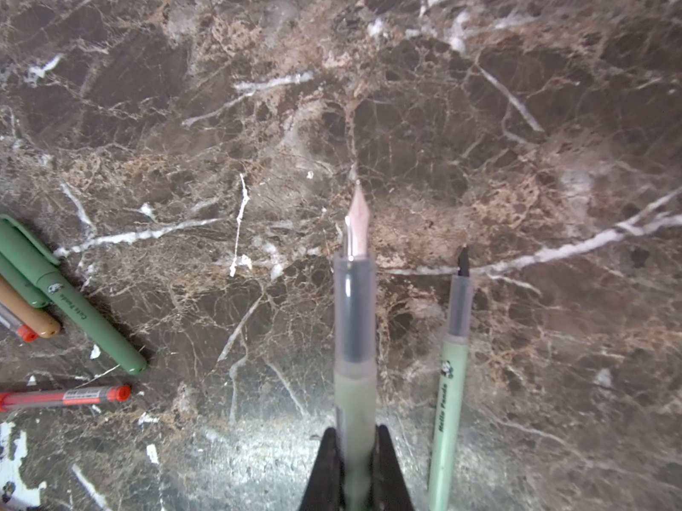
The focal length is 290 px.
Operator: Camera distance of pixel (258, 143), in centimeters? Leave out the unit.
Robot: 16.7
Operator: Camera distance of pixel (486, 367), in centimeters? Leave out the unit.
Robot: 14.3
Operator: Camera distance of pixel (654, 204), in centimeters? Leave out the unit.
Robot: 13.0
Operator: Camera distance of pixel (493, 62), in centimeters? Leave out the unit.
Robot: 14.4
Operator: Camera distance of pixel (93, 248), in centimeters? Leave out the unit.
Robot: 18.7
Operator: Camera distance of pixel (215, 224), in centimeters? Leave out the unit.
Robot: 17.1
